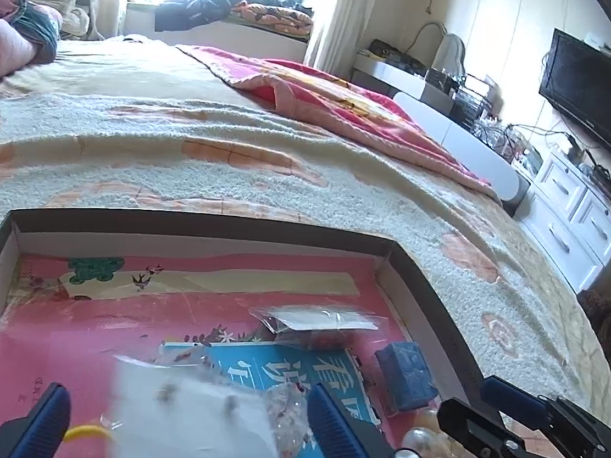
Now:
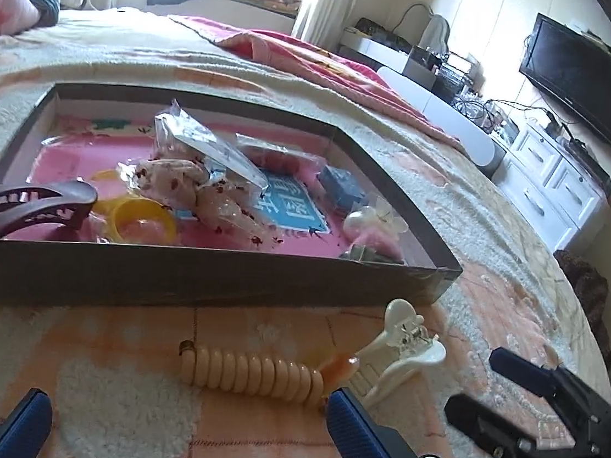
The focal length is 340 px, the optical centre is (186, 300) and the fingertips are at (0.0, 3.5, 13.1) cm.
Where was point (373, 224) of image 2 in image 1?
[439, 454]
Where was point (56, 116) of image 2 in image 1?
[20, 256]
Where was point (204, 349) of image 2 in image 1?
out of view
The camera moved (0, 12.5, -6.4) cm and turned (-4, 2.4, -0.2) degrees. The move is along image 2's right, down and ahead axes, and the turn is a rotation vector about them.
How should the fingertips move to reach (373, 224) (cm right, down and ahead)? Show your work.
Match in image 1: (439, 454)
Lens distortion: too large to triangulate
Estimated depth ~ 20.3 cm
Right of the camera ~ 12.8 cm
Down from the camera ~ -5.2 cm
Offset = (right, down, depth) - fingertips = (12.8, -5.2, 20.3) - (0.0, 3.5, 13.1) = (12.8, -8.7, 7.2) cm
Would closing now pinch that exact spot? no
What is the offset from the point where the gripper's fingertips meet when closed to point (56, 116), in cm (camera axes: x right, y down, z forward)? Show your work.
Match in image 1: (20, 256)
Lens distortion: too large to triangulate
Estimated depth ~ 26.1 cm
Right of the camera ~ -11.9 cm
Down from the camera ~ -16.9 cm
Offset = (right, down, depth) - fingertips = (-11.9, -16.9, 26.1) - (0.0, 3.5, 13.1) = (-11.9, -20.4, 13.0) cm
Would closing now pinch that exact spot? no
